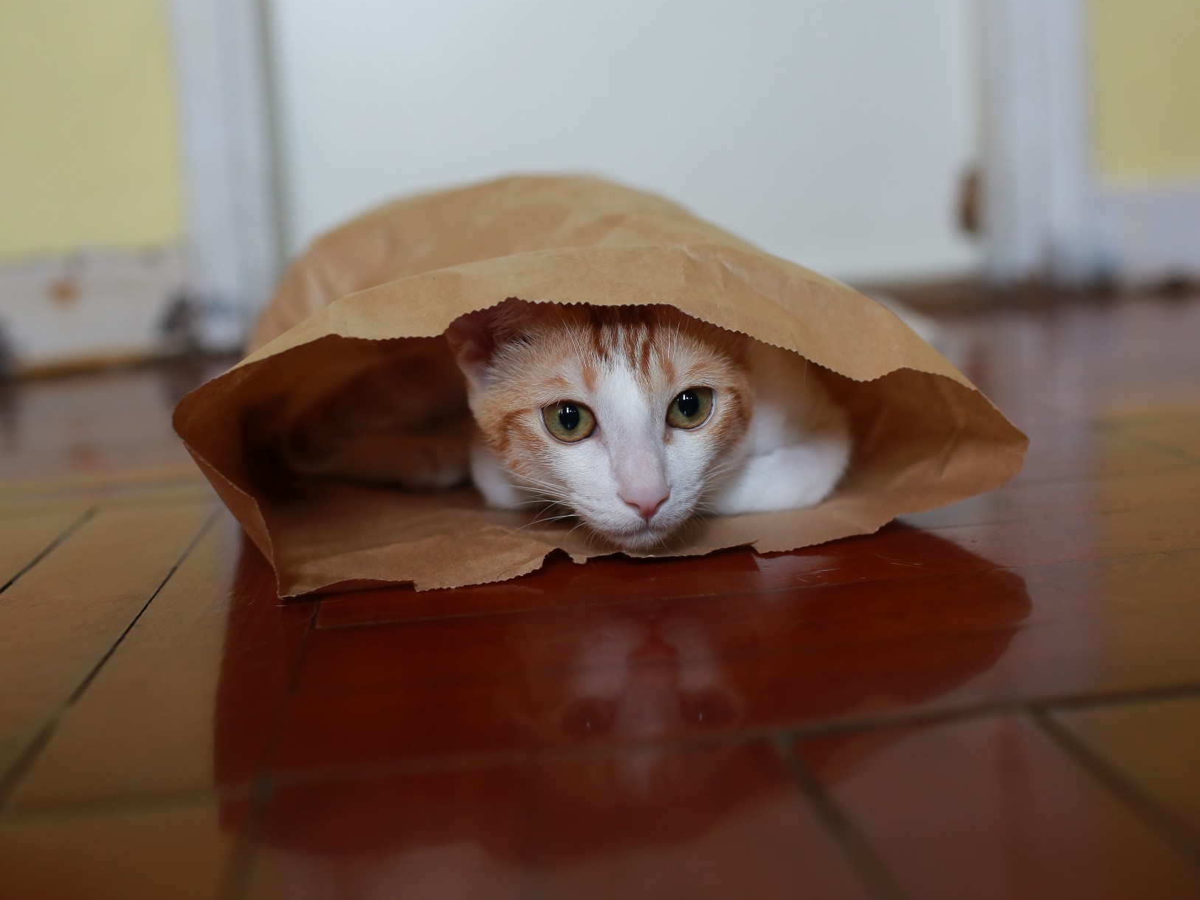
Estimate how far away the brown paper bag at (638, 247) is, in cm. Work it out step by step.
Opposite edges: (172, 429), (934, 348)
Physical span ≈ 23.9 cm
Span in the image = √((934 - 172)² + (429 - 348)²) = 766 px
Focal length ≈ 1290 px
Distance from the camera = focal length × physical span / span in the image = 1290 × 23.9 / 766 = 40.2 cm
